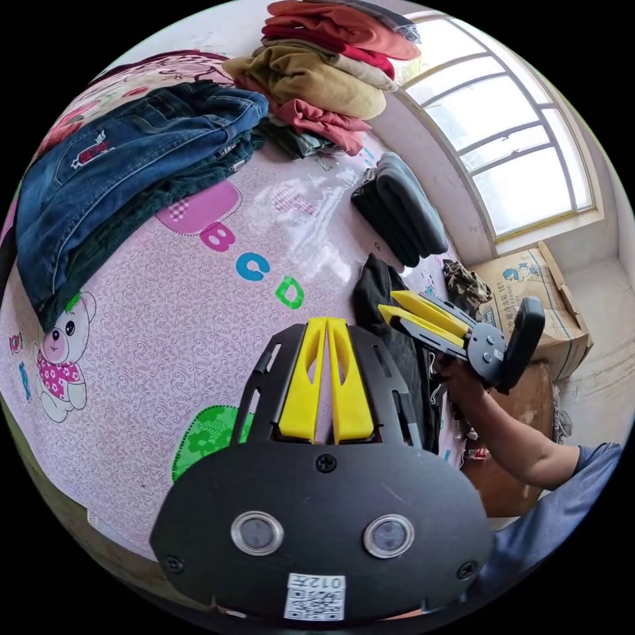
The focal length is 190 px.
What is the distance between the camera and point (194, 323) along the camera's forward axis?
173 mm

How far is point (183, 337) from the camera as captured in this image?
0.162m

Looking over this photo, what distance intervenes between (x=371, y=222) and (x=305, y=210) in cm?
22.6

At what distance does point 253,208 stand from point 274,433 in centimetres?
30.6

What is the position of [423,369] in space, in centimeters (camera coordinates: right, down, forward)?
(29.2, 13.2, 47.6)

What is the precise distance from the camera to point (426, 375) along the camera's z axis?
474mm

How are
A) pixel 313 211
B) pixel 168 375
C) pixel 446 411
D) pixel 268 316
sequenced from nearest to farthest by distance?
pixel 168 375 → pixel 268 316 → pixel 313 211 → pixel 446 411

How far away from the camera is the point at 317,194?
0.362 metres

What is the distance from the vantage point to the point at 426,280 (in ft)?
2.174

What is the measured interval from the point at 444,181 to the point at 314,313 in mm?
2063

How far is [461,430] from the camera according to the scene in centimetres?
70.3

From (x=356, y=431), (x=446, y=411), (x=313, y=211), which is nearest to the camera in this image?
(x=356, y=431)

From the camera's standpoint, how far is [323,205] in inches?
14.23

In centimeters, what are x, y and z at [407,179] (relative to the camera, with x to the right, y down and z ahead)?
(23.2, -38.9, 38.3)

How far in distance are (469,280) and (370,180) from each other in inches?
31.40

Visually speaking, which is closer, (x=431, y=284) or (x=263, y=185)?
(x=263, y=185)

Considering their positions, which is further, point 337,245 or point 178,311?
point 337,245

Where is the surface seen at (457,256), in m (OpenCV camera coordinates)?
(1.519, -0.746, 1.673)

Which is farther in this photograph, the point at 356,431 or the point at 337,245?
the point at 337,245

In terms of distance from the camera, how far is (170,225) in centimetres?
16.7

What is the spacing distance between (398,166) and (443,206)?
5.467 feet

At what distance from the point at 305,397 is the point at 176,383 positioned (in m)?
0.160

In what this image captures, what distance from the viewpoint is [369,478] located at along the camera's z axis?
4.2 cm
